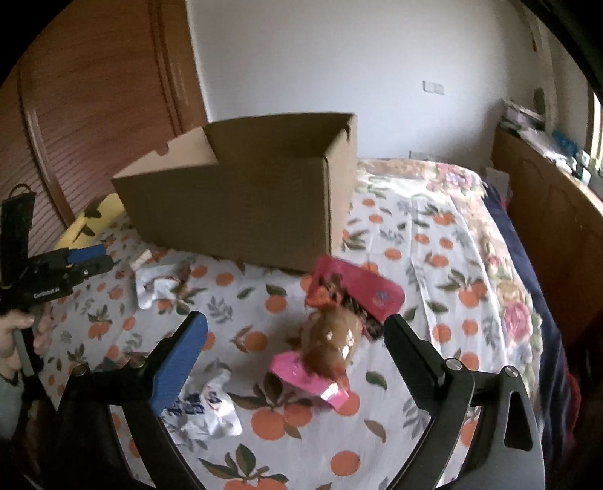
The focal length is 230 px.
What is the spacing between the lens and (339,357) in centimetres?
14.0

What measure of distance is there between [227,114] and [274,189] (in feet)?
6.932

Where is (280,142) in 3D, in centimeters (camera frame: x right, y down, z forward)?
(-2.7, -19.0, 37.9)

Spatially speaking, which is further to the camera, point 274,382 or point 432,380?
point 274,382

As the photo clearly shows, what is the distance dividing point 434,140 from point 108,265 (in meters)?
2.038

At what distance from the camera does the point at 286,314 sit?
206 millimetres

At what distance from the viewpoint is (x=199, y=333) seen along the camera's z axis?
0.097 metres

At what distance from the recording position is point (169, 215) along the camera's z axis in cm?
24.6

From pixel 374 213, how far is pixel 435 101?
171.5 cm

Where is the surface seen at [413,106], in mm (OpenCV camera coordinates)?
(897, -1094, 1345)

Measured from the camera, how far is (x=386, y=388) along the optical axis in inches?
5.61

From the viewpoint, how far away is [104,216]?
494 millimetres

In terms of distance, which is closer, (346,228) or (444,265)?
(444,265)

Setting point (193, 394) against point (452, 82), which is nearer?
point (193, 394)

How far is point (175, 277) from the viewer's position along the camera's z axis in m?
0.243

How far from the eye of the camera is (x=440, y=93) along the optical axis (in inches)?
46.87

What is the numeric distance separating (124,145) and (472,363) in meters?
1.134

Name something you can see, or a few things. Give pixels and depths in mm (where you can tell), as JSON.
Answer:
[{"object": "slatted wooden door", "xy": [76, 123]}, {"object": "crumpled white wrapper", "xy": [206, 406], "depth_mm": 130}, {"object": "bed", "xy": [444, 241], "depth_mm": 253}, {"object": "pink-wrapped brown snack", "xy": [332, 343], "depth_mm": 146}]
